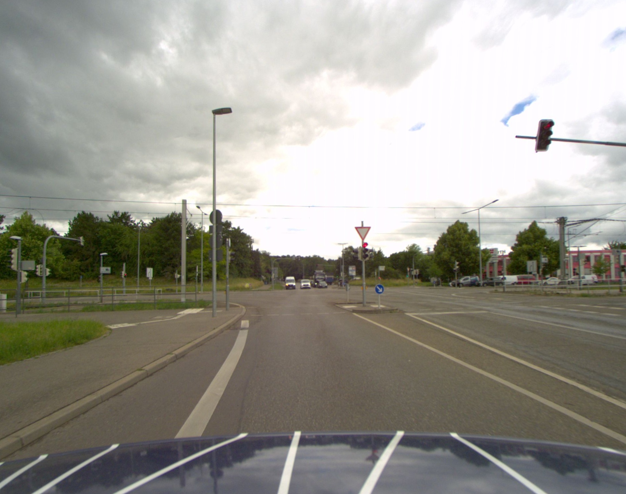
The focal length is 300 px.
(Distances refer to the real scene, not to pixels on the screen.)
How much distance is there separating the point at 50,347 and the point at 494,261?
8100 cm

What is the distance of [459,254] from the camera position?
195 ft

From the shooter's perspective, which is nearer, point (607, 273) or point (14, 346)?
point (14, 346)

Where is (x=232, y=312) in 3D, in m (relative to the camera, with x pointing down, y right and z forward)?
(3.26, -4.06, 14.64)

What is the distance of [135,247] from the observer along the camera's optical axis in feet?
197

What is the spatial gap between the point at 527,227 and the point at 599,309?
60765mm

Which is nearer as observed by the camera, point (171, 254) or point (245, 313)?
point (245, 313)

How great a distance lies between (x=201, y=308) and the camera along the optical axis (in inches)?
731

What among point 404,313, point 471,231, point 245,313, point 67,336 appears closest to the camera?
point 67,336

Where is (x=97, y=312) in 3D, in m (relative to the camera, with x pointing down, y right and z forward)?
(3.52, -11.68, 15.50)

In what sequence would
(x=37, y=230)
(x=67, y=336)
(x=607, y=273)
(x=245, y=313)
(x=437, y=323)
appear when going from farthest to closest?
(x=607, y=273) → (x=37, y=230) → (x=245, y=313) → (x=437, y=323) → (x=67, y=336)

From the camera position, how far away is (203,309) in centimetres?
1763

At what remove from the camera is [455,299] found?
21689mm

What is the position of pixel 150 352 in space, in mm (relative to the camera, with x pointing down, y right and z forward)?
(2325, -3599, 6322)

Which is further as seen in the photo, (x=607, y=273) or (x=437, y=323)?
(x=607, y=273)

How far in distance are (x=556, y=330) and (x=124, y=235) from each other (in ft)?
222

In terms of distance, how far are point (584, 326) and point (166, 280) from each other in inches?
2542

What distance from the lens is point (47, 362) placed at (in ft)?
18.9

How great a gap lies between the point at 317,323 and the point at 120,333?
6.47 metres

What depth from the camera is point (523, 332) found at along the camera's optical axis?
320 inches

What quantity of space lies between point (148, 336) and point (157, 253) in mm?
64163

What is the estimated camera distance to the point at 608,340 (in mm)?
6915

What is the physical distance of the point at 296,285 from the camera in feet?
197
